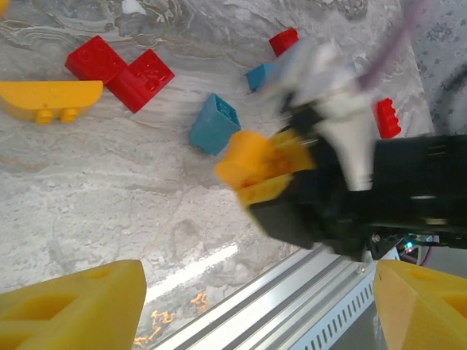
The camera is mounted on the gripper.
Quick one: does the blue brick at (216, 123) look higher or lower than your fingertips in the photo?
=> higher
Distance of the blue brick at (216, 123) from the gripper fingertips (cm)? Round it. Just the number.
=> 21
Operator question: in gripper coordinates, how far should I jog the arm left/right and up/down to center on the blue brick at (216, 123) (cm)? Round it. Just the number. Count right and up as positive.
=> [-4, -2]
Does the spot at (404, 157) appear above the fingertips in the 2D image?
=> yes
